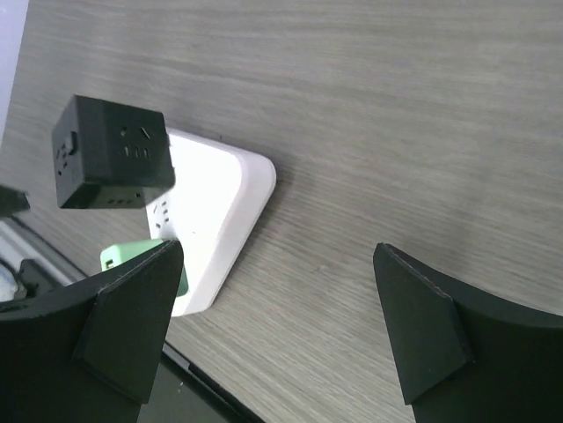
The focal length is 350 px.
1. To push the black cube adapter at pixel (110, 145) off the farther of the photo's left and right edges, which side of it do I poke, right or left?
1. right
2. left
2. left
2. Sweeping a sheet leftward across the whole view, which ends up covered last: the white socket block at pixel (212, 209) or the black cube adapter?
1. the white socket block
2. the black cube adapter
2. the black cube adapter
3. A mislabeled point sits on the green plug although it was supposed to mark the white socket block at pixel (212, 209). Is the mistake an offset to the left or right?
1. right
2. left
2. left
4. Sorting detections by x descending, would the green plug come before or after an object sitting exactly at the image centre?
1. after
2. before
1. after
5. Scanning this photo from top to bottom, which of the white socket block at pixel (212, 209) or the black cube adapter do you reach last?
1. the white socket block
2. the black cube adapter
1. the white socket block
